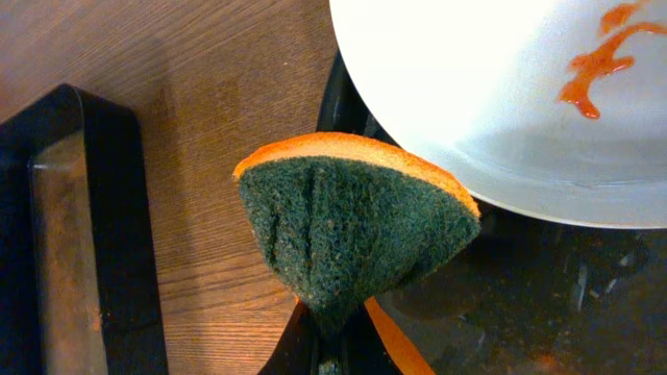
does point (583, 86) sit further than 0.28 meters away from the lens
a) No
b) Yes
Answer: a
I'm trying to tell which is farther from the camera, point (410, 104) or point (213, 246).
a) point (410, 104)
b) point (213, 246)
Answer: b
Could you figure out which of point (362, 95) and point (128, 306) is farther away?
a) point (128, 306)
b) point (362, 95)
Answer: a
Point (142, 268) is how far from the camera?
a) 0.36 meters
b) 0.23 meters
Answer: b
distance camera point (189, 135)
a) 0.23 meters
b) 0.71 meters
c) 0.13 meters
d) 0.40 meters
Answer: a
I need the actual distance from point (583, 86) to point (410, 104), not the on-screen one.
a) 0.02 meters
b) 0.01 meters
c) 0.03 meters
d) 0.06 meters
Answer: d
